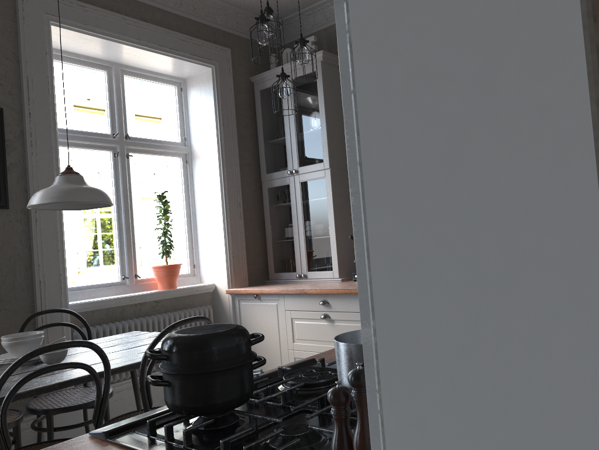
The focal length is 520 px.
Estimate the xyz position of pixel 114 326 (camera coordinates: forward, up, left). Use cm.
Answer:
(376, -74, 150)

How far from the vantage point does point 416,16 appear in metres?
0.38

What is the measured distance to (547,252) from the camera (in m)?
0.33

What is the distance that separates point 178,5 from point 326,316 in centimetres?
279

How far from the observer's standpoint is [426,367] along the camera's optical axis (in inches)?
15.0

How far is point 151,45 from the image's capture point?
158 inches

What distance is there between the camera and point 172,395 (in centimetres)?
94

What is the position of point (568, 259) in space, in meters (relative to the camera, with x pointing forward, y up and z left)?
(0.32, -0.02, -0.15)

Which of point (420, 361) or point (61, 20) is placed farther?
point (61, 20)

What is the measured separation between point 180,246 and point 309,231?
494 cm

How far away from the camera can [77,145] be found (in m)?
3.92

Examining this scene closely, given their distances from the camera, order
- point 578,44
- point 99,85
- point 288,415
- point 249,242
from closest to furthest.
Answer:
point 578,44
point 288,415
point 249,242
point 99,85

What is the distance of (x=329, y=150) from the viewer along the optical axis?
4.27 metres

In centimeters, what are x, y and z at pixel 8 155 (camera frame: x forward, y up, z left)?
(317, 42, 192)

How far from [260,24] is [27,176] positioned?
68.7 inches

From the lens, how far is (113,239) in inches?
310

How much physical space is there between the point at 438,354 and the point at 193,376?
2.14ft

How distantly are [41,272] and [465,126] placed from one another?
3441 millimetres

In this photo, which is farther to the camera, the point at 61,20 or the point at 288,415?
the point at 61,20

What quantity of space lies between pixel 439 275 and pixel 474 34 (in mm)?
168

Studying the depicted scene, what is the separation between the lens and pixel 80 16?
3575 millimetres

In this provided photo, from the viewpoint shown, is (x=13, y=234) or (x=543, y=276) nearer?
(x=543, y=276)

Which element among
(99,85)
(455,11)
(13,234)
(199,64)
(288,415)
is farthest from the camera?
(99,85)
